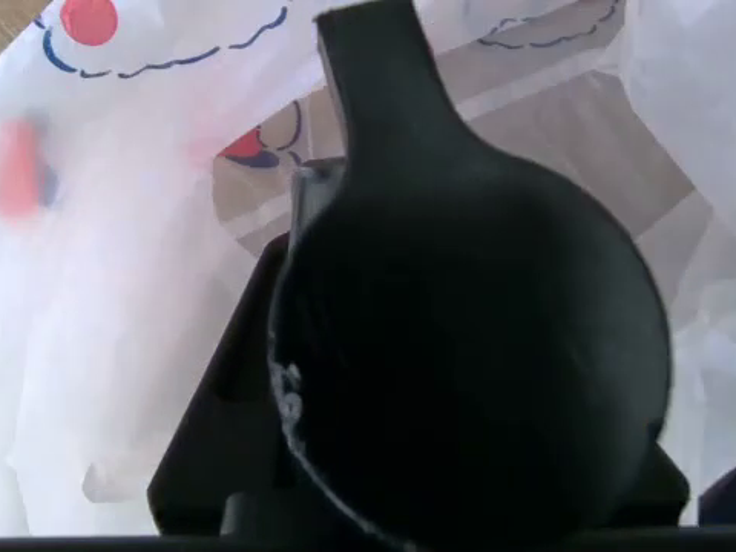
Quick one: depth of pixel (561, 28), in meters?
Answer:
0.220
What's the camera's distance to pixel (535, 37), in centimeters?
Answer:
22.0
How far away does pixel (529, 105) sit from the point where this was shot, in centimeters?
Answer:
21.3
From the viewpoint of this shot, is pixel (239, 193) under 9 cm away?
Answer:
nope
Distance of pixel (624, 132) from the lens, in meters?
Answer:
0.199
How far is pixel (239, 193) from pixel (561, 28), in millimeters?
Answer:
156
